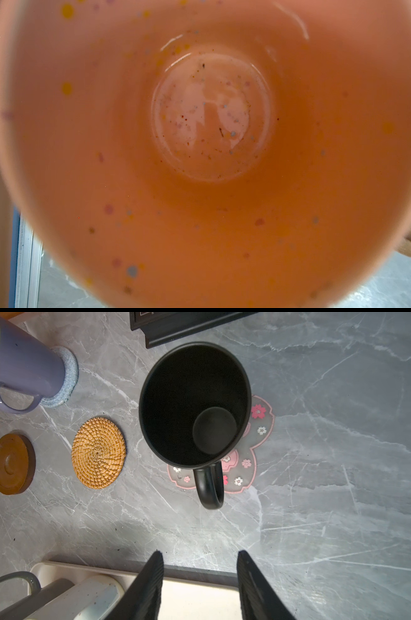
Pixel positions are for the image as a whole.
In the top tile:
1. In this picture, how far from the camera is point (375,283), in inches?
That's 6.6 inches.
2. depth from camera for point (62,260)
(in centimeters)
5.4 centimeters, roughly.
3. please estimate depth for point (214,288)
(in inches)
The depth is 2.5 inches.
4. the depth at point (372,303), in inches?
Roughly 6.8 inches.
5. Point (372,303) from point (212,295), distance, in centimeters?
My estimate is 18.6 centimeters.
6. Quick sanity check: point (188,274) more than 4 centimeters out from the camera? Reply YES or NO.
YES
